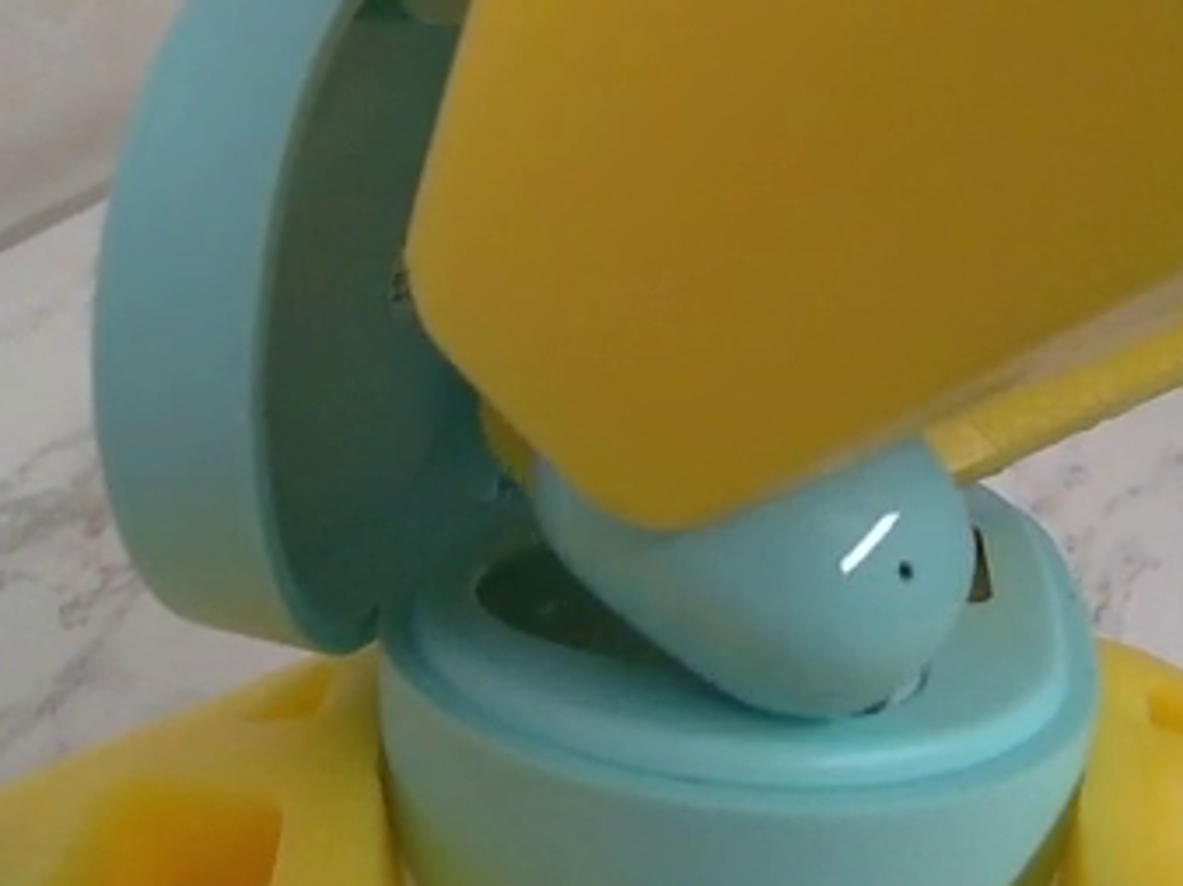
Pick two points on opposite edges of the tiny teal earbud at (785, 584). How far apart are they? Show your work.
Actual span ≈ 1.6 cm
Edges: (600, 597), (970, 573)
Apparent span = √((970 − 600)² + (597 − 573)²) = 371 px
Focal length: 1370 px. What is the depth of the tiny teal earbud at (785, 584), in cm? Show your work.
Depth = focal length × actual span ÷ apparent span = 1370 × 1.6 ÷ 371 = 5.9 cm
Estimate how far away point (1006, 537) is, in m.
0.086
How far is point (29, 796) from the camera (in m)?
0.065
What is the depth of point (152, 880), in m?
0.067
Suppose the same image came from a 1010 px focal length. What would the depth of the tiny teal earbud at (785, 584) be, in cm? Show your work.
Depth = focal length × actual span ÷ apparent span = 1010 × 1.6 ÷ 371 = 4.4 cm
